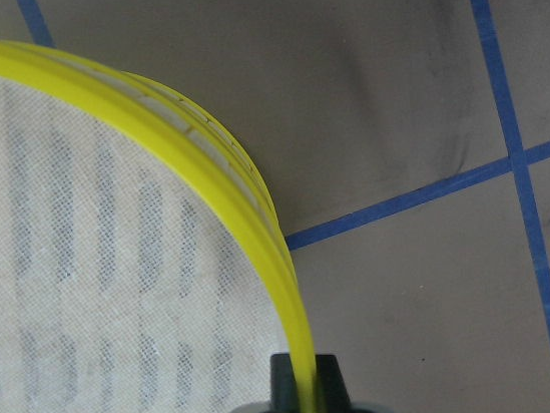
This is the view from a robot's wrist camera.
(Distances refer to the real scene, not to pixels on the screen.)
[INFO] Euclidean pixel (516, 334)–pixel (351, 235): 13.6 cm
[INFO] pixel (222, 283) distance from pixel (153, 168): 4.5 cm
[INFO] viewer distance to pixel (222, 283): 15.9 cm
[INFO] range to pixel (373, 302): 30.0 cm
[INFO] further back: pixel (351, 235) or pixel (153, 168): pixel (351, 235)
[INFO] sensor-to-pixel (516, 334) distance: 31.2 cm
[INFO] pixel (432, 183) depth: 28.6 cm
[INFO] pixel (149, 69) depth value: 26.1 cm
